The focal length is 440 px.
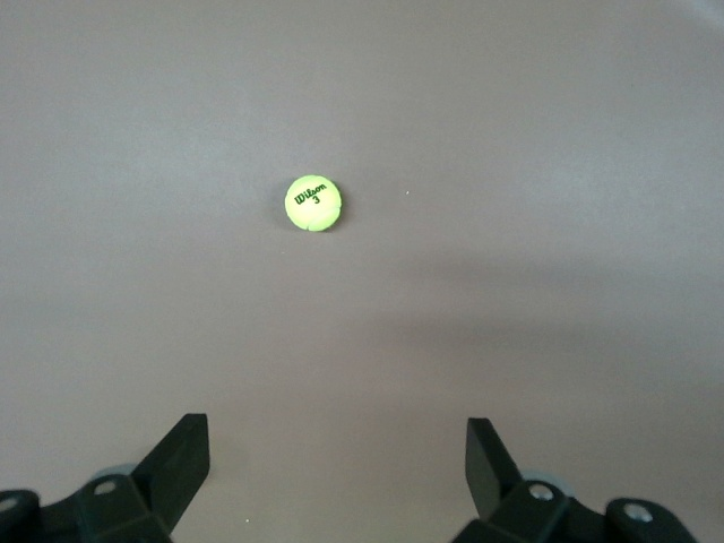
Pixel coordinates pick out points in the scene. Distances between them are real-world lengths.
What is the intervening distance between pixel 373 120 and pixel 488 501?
517mm

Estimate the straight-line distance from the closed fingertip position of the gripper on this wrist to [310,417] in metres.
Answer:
0.49

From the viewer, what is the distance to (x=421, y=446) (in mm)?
636

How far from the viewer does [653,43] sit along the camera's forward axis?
56.2 cm

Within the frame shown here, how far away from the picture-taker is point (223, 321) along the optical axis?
1.978 ft

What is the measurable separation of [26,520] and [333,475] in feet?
1.95

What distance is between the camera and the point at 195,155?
57.0 centimetres

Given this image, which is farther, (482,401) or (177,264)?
(482,401)

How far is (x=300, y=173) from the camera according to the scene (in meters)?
0.58

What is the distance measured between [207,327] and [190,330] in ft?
0.08

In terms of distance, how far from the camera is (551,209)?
591 mm

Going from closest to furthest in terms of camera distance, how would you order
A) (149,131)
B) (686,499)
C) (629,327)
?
(149,131) → (629,327) → (686,499)

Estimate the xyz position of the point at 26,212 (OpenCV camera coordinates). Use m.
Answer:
(-0.448, -0.085, 0.575)

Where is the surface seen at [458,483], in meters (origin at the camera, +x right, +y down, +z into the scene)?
(0.138, 0.307, 0.646)

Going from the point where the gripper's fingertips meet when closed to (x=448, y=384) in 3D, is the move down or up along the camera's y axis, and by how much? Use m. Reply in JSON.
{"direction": "down", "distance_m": 0.091}

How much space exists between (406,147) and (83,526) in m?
0.54

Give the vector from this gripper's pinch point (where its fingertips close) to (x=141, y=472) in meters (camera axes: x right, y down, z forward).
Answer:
(-0.049, -0.010, -0.048)

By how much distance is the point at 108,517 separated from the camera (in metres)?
0.09

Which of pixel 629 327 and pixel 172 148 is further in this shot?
pixel 629 327

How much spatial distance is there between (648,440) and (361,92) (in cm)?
64.6

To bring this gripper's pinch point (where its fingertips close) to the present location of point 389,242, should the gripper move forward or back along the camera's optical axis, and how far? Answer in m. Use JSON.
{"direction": "forward", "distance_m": 0.428}

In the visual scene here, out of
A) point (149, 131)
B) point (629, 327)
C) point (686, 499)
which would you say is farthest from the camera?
point (686, 499)

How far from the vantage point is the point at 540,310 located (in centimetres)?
61.1

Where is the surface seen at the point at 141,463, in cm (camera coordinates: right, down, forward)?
(-6.0, 5.0, 11.7)

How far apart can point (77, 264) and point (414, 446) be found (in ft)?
1.75

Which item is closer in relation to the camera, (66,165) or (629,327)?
(66,165)

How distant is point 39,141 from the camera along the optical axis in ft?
1.84
